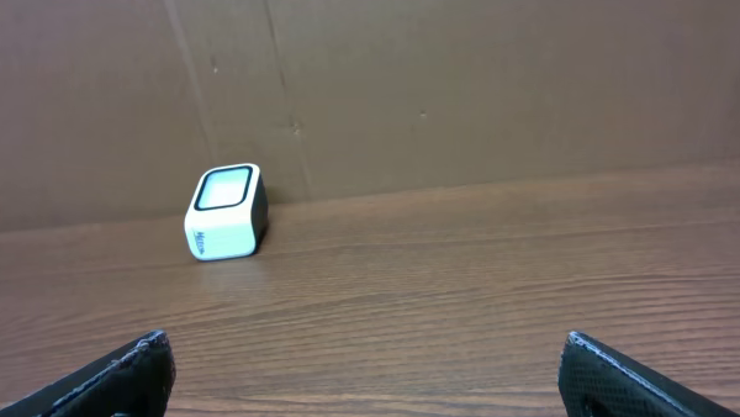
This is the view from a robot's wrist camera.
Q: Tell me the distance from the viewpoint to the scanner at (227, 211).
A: 51.0 centimeters
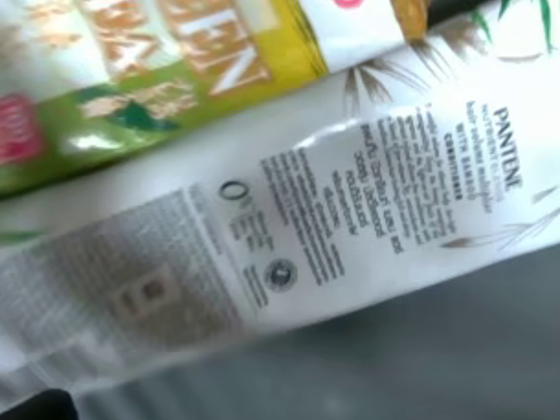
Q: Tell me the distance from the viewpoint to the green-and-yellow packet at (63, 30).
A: 12.4 centimeters
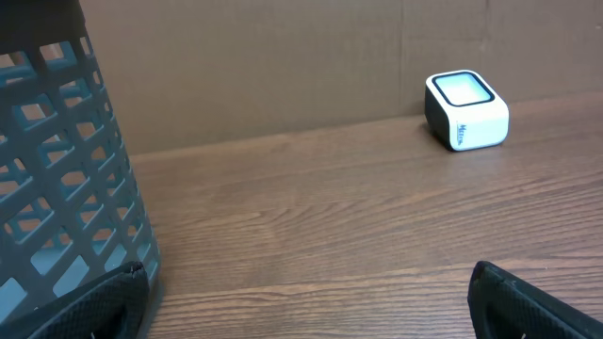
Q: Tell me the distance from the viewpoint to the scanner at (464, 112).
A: 43.9 centimeters
